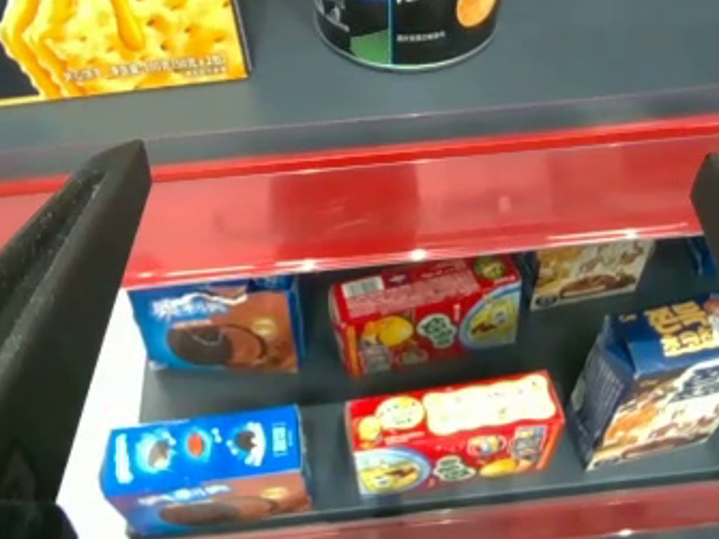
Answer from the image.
[request] If the red shelf lip were knocked straight sideways toward the closer of the photo's left and right edges, which edge would it head for, left or right?
[reply] Right
[request] If the red shelf lip had to be moved to sit on the centre marker, should it go right or left?
[reply] Left
